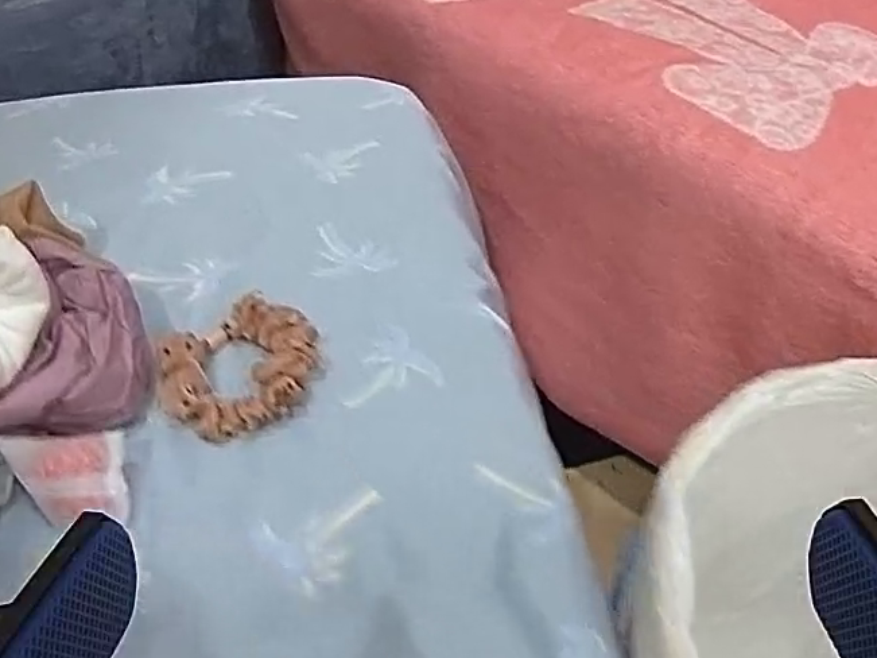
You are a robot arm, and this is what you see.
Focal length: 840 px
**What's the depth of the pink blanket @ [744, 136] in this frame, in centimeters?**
46.5

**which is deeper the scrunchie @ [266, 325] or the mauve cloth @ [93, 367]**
scrunchie

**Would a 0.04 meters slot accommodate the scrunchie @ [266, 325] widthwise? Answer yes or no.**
No

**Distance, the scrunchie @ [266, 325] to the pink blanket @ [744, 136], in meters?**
0.290

